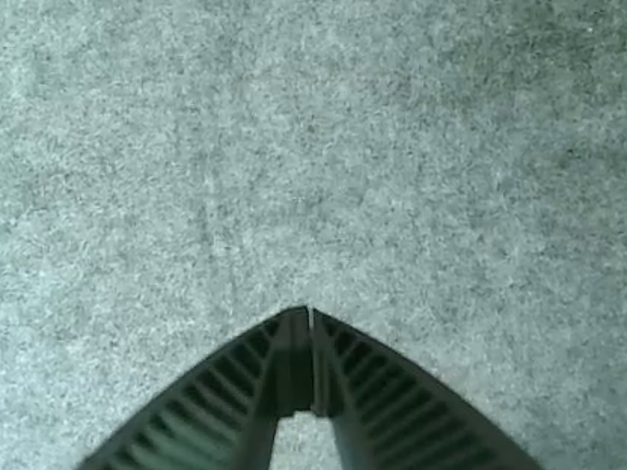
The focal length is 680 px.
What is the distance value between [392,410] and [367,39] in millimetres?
171

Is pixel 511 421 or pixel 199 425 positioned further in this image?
pixel 511 421

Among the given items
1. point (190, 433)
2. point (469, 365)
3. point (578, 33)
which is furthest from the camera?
point (469, 365)

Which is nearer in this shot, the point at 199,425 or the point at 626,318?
the point at 199,425

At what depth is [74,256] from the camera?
0.269 meters

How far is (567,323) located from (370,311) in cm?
7.2

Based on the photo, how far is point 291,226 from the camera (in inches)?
10.03

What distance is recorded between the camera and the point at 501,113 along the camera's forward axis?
0.238m

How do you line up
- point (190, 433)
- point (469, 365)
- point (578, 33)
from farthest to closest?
point (469, 365) > point (578, 33) > point (190, 433)

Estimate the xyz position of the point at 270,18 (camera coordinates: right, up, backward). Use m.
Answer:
(-0.016, 0.078, -0.245)

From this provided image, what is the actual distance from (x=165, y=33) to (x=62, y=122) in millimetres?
52

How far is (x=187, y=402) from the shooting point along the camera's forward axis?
4.04 inches

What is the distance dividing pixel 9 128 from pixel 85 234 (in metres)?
0.049

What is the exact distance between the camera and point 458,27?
0.236m

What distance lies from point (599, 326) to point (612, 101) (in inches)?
3.17

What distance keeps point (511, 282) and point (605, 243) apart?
0.036 meters

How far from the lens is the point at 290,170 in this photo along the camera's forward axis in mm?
252

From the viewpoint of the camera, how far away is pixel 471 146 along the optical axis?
0.241m

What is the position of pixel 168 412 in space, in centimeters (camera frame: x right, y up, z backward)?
(-2.1, -2.6, -10.1)

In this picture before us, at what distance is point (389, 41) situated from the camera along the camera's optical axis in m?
0.240

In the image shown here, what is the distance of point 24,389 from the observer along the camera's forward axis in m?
0.279

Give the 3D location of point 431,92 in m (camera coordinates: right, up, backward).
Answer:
(0.042, 0.051, -0.240)
